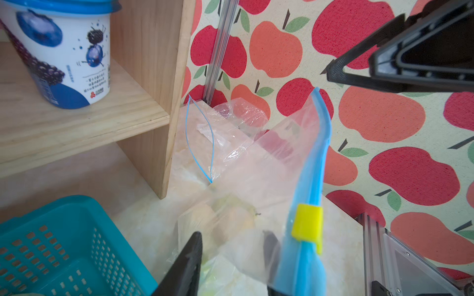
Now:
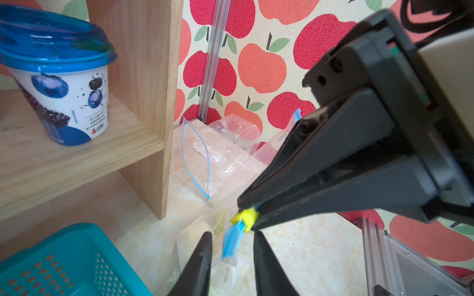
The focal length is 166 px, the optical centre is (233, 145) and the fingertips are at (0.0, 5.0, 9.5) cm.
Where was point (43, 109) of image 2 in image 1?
[32, 59]
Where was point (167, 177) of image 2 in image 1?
[171, 156]
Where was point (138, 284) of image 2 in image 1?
[136, 262]
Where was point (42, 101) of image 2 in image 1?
[31, 49]
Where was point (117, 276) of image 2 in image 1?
[114, 252]
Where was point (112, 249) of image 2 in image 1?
[110, 225]
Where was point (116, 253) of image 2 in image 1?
[114, 229]
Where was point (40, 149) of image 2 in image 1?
[31, 109]
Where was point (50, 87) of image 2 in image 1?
[40, 31]
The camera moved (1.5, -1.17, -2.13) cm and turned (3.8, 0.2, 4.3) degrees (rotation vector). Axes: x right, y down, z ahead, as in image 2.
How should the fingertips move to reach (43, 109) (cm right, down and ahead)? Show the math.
In image 1: (32, 59)
Lens distortion: small, but non-square pixels can throw off triangulation
Depth by eye ≈ 16.1 cm
Right of the camera ≈ -18.6 cm
Down from the camera ≈ -3.3 cm
From the fingertips = (right, down, depth) - fingertips = (-18.6, -3.3, 16.1) - (0.0, 5.0, 9.5) = (-18.6, -8.3, 6.6) cm
Between the fingers? no
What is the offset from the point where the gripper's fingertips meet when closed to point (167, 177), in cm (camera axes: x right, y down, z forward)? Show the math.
In image 1: (171, 156)
Lens distortion: small
Without the rotation = (171, 156) rotated by (-3.8, -0.2, -4.3) degrees = (171, 172)
Disparity in y = 172 - 177 = -5 px, too small to triangulate
Depth by eye ≈ 30.7 cm
Right of the camera ≈ -12.2 cm
Down from the camera ≈ 5.7 cm
From the fingertips = (right, down, depth) - fingertips = (-12.2, 5.7, 30.7) - (0.0, 5.0, 9.5) = (-12.2, 0.7, 21.2) cm
Between the fingers? no
